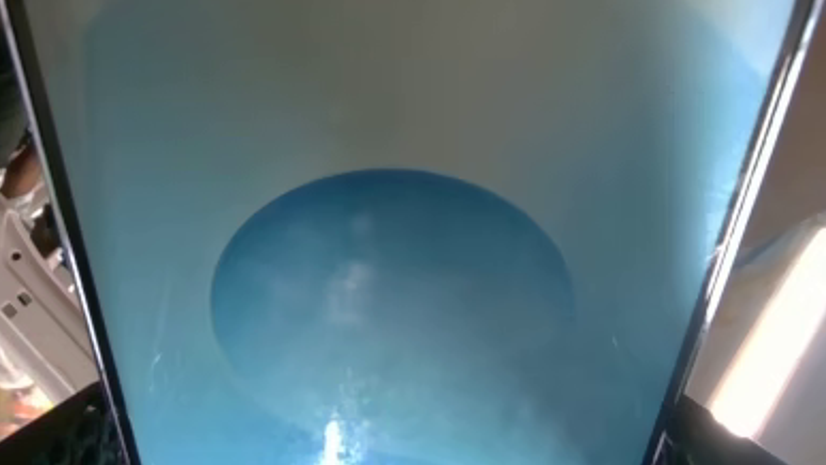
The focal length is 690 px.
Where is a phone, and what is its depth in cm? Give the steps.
Location: (406, 94)
Endpoints: (56, 212), (748, 212)
Span in the image = 748 - 56 = 692 px
Actual span ~ 7.3 cm
Distance = focal length * actual span / span in the image = 690 * 7.3 / 692 = 7.3 cm
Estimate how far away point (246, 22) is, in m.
0.064
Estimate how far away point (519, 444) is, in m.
0.089
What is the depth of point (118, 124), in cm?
6.9
